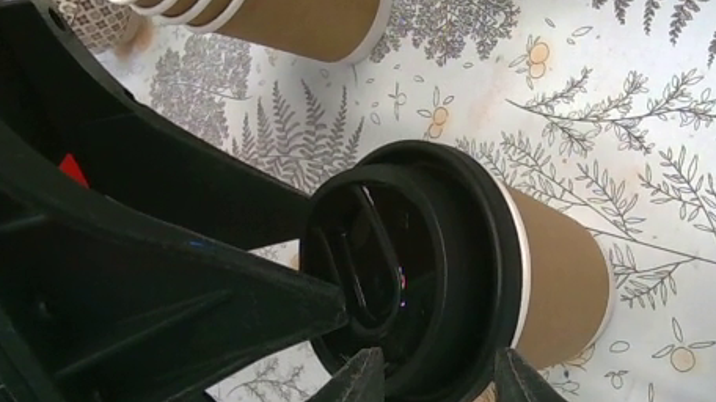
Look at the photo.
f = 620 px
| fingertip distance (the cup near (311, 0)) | 23 cm. |
